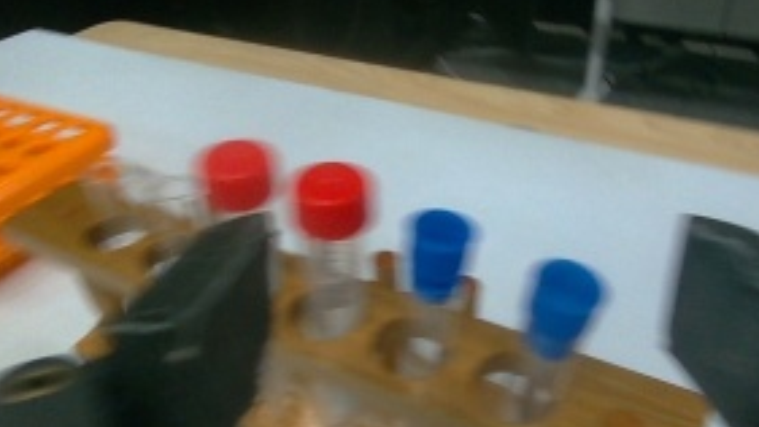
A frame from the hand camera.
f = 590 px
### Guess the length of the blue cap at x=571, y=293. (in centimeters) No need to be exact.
Approximately 2 cm.

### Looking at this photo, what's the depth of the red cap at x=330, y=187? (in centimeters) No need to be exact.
The camera is 14 cm from the red cap at x=330, y=187.

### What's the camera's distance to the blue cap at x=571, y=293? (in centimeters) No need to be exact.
Roughly 13 cm.

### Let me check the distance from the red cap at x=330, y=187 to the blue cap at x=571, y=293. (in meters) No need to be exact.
I'd say 0.06 m.

